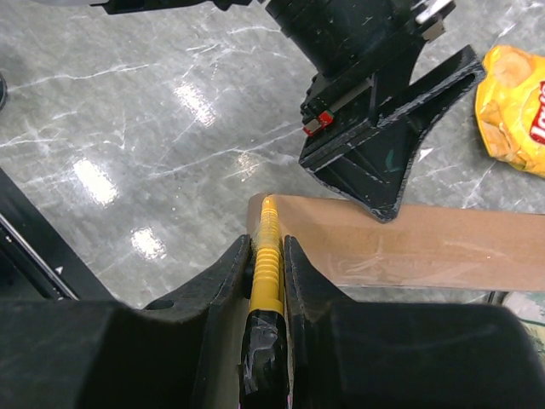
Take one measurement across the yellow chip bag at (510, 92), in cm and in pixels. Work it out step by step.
Real size ≈ 15.8 cm
Opposite edges: (510, 46), (510, 163)
Size in the image = 163 - 46 = 117 px
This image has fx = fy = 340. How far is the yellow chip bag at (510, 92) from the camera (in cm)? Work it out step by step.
Depth = focal length * real size / size in the image = 340 * 15.8 / 117 = 45.9 cm
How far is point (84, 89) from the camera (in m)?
0.387
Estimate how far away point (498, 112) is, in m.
0.441
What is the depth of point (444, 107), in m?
0.157
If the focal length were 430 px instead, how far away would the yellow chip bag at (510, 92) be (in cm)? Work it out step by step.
Depth = focal length * real size / size in the image = 430 * 15.8 / 117 = 58.1 cm
